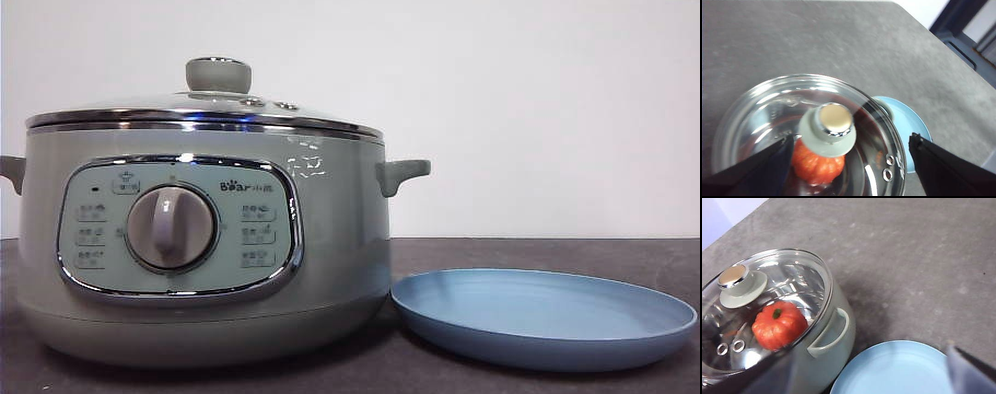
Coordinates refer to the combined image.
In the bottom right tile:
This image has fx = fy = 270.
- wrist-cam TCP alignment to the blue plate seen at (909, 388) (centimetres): 5.7 to the right, 19.8 down
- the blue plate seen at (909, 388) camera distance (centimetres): 40.1
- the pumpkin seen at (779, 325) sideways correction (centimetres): 13.7 to the left
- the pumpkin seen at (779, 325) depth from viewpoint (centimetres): 40.6
